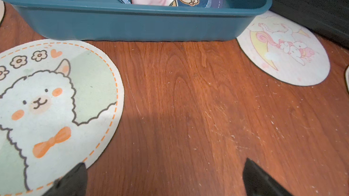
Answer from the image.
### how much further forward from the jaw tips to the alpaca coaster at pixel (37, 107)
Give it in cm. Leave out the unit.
7.8

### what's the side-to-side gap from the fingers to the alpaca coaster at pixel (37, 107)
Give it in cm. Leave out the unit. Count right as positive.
-14.1

